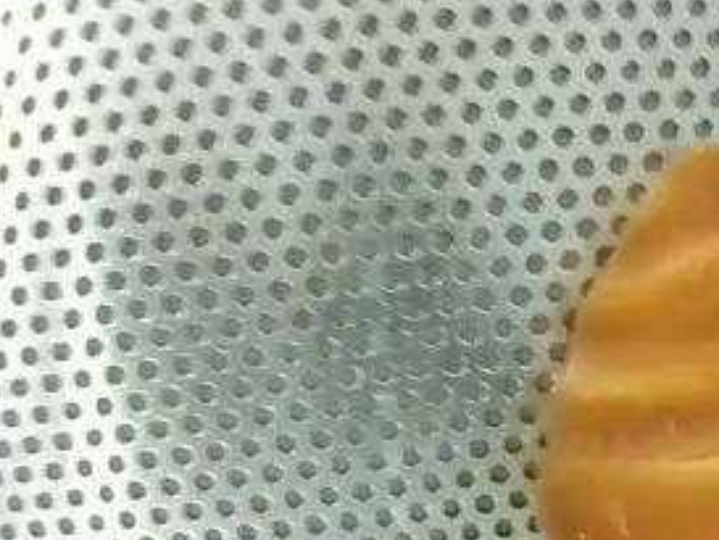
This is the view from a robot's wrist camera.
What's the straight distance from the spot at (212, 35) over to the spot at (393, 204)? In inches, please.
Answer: 2.2 in or so.
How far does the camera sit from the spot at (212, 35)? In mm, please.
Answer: 206 mm, roughly.
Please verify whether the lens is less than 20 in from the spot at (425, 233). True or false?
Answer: true
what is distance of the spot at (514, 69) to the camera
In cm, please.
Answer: About 20.8 cm from the camera.
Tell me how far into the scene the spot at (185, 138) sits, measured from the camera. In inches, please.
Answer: Its depth is about 8.2 in.
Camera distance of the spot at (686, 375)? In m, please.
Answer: Depth: 0.177 m.
